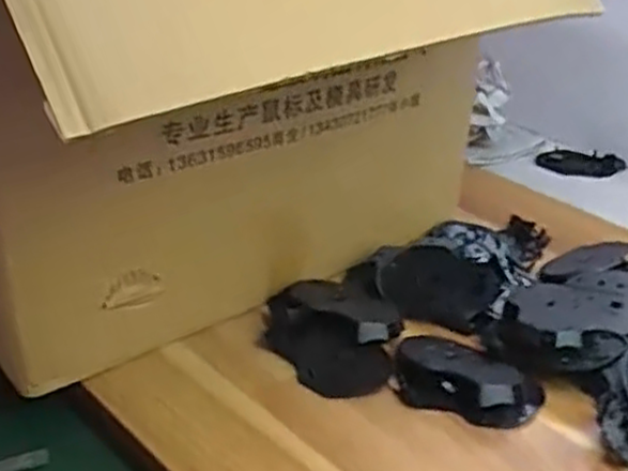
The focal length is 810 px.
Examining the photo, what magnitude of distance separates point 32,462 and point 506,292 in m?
0.42

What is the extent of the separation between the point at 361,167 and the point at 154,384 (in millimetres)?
273

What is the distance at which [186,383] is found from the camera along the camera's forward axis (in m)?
0.65

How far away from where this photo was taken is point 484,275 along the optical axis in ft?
2.45

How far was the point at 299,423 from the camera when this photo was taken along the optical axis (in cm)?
62.0

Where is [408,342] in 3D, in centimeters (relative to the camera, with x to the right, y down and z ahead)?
(8.2, 9.3, 70.4)

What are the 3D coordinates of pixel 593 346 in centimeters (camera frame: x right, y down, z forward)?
(23.6, 9.4, 67.9)

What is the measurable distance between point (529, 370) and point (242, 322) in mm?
252

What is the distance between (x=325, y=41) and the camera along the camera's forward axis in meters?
0.49

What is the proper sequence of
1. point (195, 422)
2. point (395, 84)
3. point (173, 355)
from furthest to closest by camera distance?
point (395, 84)
point (173, 355)
point (195, 422)

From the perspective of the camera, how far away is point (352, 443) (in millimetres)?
616

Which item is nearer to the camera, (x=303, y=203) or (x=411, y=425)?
(x=411, y=425)

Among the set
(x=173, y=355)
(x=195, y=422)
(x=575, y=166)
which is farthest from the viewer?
(x=575, y=166)

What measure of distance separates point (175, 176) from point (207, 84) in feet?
0.59

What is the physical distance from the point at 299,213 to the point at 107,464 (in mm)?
260

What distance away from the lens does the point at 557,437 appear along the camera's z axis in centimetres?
63.0

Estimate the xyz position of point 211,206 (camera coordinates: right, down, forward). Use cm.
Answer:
(-8.1, -2.3, 63.8)

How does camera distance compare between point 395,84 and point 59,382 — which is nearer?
point 59,382

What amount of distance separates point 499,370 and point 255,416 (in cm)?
20.1

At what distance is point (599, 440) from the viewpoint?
620 millimetres

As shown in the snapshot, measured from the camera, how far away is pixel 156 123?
0.58 meters

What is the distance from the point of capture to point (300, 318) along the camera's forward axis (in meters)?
0.70

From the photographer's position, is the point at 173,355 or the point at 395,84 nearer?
the point at 173,355
